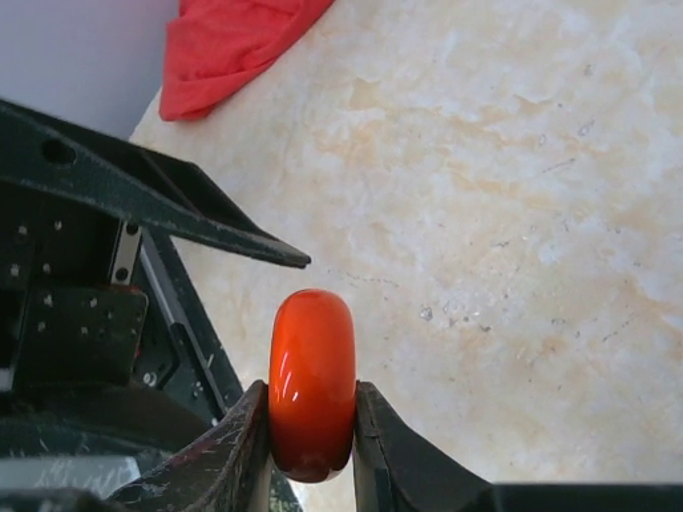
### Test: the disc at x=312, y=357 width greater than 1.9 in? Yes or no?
No.

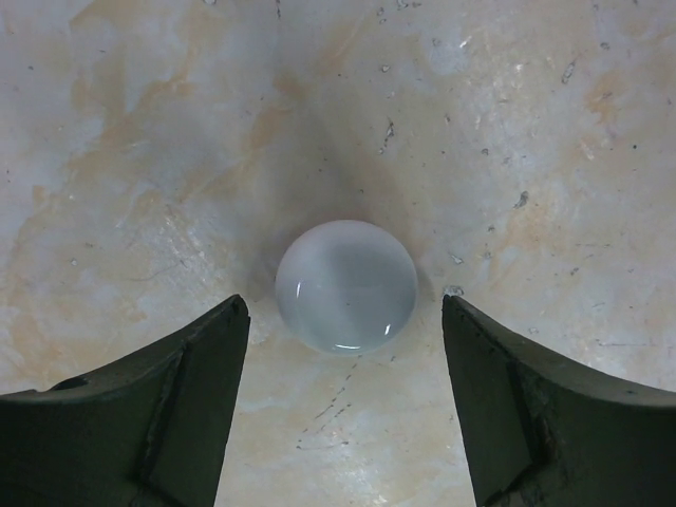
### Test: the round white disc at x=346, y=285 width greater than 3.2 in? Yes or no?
No.

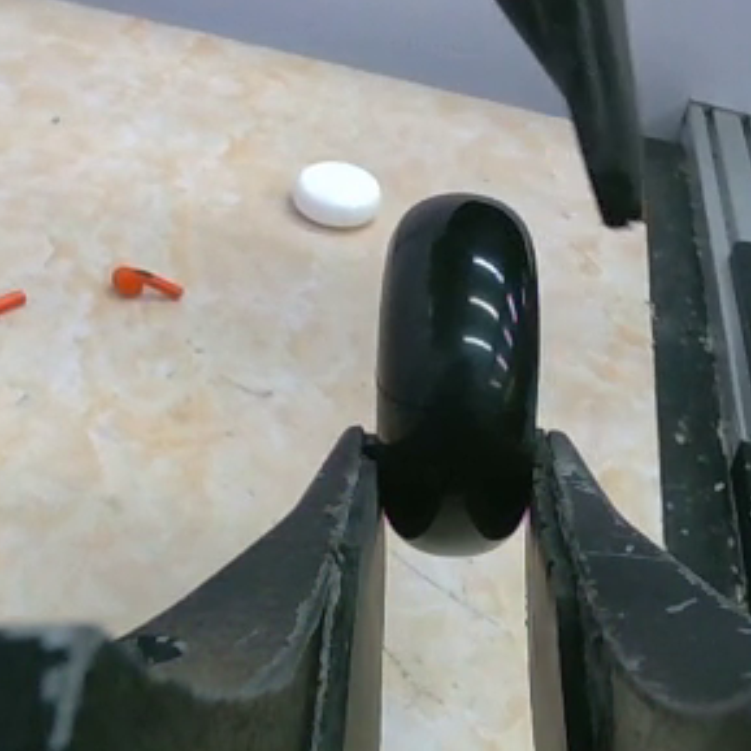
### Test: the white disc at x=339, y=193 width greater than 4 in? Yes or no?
No.

